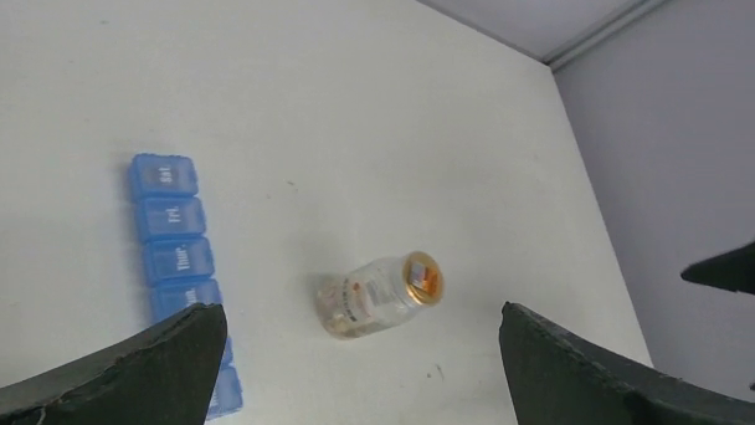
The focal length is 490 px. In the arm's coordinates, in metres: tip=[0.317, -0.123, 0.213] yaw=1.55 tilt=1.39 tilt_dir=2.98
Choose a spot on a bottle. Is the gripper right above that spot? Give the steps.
Bottle: pixel (373, 298)
Spot straight below the gripper: (153, 397)
Offset right in the picture ≈ 0.116 m
Offset up in the picture ≈ 0.073 m
Picture right, in the arm's axes = (cos(yaw), sin(yaw)) = (cos(1.55), sin(1.55)) = (0.021, 1.000)
Picture up, in the arm's axes = (-sin(yaw), cos(yaw)) = (-1.000, 0.021)
Move = offset right × picture right + offset up × picture up = 0.116 × (0.021, 1.000) + 0.073 × (-1.000, 0.021) = (-0.071, 0.118) m
New position = tip + move = (0.317, -0.123) + (-0.071, 0.118) = (0.246, -0.005) m
Distance to move = √((-0.071)² + 0.118²) = 0.138 m
Lined up (within 0.02 m)? 0.138 ≥ 0.02, so no
